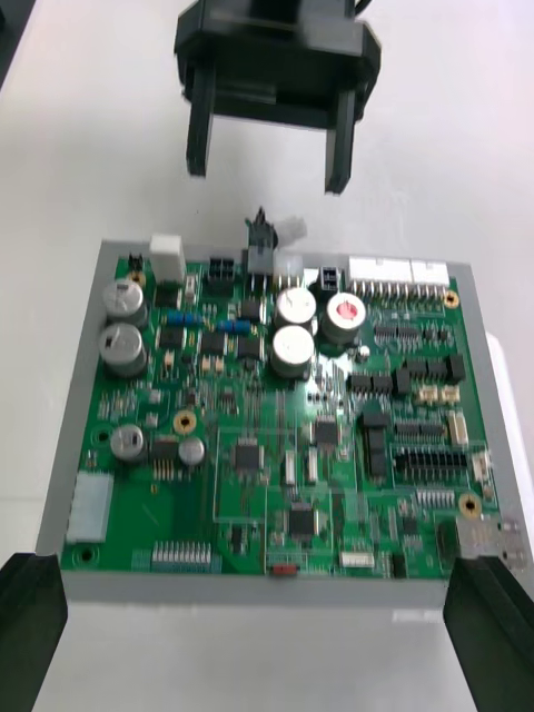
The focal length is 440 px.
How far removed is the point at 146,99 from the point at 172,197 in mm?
152

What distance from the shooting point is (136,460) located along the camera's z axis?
17.2 cm

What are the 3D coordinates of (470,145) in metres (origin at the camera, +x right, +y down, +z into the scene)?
(0.243, -0.247, 0.503)

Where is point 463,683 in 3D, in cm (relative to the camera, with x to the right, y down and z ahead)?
(13.4, 21.6, 28.6)

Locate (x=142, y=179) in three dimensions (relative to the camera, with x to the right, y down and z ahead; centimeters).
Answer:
(-11.9, -18.0, 44.1)

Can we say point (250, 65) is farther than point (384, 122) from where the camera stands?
No

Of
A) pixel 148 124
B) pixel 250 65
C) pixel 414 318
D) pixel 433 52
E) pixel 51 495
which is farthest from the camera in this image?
pixel 433 52

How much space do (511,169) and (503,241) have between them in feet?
0.368

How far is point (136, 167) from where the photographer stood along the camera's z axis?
448mm

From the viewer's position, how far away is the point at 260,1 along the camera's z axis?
23.8cm

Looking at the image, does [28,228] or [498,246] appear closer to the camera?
[28,228]

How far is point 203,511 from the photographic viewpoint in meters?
0.170

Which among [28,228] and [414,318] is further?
[28,228]

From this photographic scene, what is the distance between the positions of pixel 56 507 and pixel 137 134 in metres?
0.430

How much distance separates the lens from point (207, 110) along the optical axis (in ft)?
0.851

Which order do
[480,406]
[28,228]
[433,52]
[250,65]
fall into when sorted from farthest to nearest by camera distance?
[433,52] → [28,228] → [250,65] → [480,406]

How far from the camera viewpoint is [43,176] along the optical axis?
433 millimetres

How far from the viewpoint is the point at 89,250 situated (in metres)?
0.401

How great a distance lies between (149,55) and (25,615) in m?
0.617

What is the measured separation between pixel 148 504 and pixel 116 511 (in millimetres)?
12

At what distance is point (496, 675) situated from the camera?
0.079m

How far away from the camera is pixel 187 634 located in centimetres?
28.6

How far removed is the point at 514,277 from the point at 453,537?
0.351m
